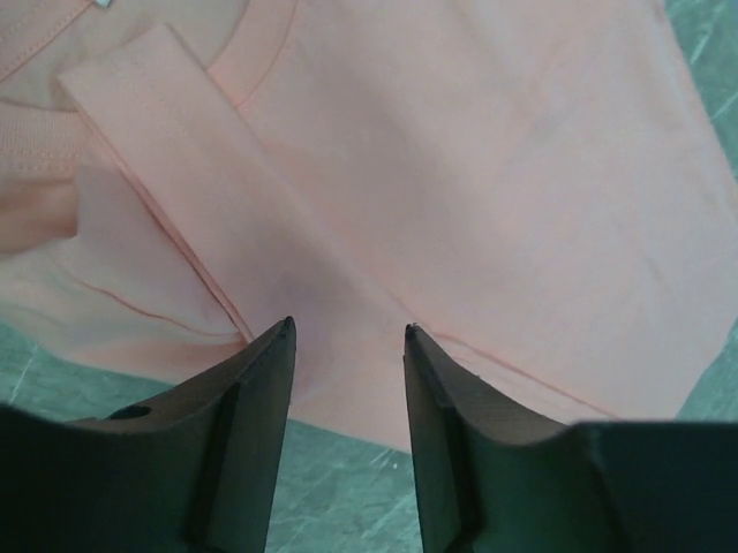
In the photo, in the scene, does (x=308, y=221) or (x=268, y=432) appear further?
(x=308, y=221)

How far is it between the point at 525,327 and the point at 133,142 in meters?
0.29

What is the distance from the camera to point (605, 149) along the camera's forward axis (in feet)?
1.10

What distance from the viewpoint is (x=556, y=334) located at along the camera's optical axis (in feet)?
1.20

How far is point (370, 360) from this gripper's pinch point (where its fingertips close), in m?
0.14

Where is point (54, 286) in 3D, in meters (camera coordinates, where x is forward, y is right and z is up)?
(0.190, -0.133, -0.003)

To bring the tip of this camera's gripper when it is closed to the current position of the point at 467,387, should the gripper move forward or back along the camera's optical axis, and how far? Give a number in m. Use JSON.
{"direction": "back", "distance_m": 0.057}

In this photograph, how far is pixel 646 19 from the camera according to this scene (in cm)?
31.6

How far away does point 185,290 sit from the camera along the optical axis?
0.22 metres

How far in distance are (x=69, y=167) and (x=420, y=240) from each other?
18.1 cm

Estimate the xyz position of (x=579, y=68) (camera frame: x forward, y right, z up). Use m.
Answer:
(0.300, 0.142, 0.142)

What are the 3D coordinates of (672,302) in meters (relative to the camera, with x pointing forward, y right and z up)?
(0.445, 0.304, -0.023)

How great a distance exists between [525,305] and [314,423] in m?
0.18

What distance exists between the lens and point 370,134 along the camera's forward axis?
0.790 feet

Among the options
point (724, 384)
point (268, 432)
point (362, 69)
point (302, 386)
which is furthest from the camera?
point (724, 384)

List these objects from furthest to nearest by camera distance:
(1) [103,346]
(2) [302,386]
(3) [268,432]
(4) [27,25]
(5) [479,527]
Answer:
(2) [302,386] → (1) [103,346] → (4) [27,25] → (3) [268,432] → (5) [479,527]

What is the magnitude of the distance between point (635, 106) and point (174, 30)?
323 mm

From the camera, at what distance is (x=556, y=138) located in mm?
307

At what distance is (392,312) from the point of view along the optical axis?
28.0 cm

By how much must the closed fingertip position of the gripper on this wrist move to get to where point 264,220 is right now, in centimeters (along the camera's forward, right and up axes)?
(7.7, -4.6, 4.7)

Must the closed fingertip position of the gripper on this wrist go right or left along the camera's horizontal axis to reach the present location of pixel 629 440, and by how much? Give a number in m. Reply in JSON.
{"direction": "right", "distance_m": 0.025}

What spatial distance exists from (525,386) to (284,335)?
29.2 centimetres

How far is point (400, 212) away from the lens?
10.36 inches

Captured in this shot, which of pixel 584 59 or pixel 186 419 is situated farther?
pixel 584 59

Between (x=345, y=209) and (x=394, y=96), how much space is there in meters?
0.07

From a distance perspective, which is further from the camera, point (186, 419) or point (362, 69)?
point (362, 69)

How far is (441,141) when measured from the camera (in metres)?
0.26
